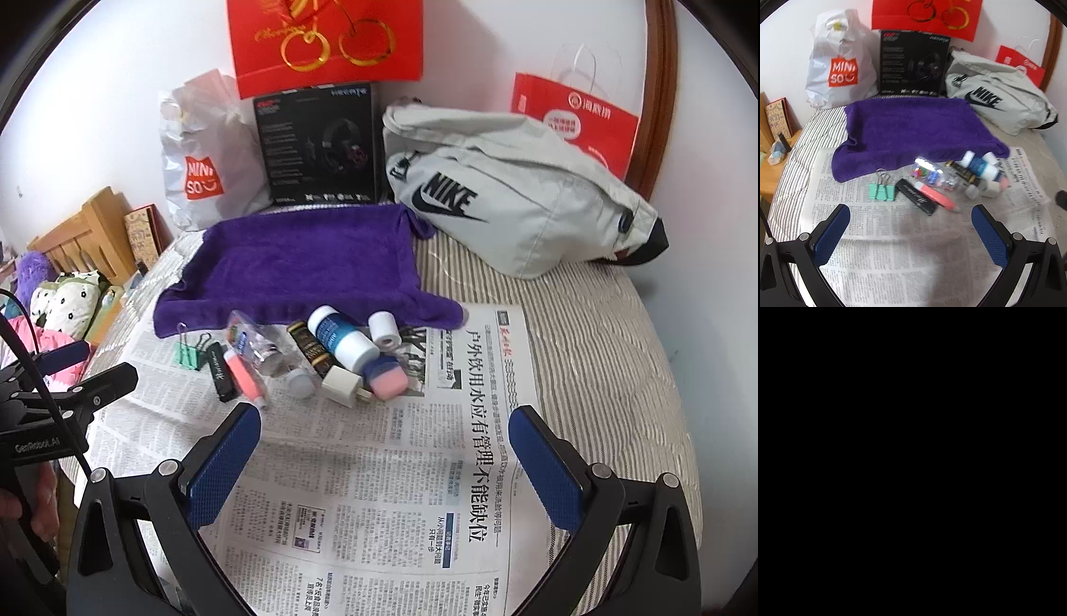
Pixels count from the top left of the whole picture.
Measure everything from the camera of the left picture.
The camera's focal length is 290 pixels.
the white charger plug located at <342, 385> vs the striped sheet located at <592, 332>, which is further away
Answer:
striped sheet
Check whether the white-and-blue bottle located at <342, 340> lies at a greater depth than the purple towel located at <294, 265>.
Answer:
nope
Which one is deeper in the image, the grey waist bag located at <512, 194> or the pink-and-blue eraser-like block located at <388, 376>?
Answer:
grey waist bag
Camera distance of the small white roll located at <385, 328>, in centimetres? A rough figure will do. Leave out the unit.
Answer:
29
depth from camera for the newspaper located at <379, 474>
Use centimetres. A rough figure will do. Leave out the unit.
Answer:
21
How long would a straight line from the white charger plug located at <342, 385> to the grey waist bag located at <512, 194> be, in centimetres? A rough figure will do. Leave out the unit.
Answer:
29
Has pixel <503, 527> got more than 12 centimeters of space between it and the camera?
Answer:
yep
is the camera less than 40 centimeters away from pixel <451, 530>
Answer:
yep
